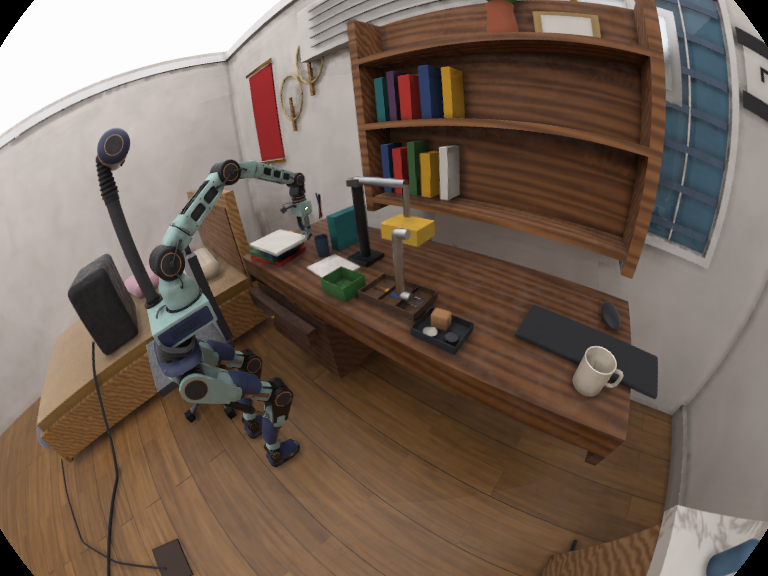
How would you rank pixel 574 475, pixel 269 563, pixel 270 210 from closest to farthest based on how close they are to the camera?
1. pixel 269 563
2. pixel 574 475
3. pixel 270 210

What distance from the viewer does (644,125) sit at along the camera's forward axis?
0.48 meters

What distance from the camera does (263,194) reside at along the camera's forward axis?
278.4 centimetres

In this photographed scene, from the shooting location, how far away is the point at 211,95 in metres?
2.10

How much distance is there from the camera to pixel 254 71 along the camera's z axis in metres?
1.82

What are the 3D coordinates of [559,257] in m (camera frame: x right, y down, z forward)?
(0.869, -0.151, 1.156)

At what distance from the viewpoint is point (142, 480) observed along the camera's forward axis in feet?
2.88

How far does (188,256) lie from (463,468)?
1.62m

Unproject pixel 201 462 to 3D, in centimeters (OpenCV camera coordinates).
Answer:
(-102.9, 98.4, 107.5)

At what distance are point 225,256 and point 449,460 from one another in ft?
7.23

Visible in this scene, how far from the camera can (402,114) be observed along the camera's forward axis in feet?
3.32

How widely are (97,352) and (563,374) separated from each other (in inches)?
105.02

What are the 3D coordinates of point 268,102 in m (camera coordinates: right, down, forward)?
(-1.057, -1.698, 1.944)

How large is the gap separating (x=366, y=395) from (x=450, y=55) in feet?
5.78

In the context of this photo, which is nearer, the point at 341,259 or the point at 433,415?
the point at 341,259

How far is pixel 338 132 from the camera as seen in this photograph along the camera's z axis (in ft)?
5.49

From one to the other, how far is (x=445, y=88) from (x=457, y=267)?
73.3 centimetres

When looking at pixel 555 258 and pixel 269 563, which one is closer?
pixel 269 563

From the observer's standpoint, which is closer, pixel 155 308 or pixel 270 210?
pixel 155 308

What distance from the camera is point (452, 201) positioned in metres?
1.16

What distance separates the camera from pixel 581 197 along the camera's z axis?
2.720 feet

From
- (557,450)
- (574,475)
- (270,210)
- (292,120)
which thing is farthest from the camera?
(270,210)

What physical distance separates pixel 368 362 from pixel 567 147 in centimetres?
157.9
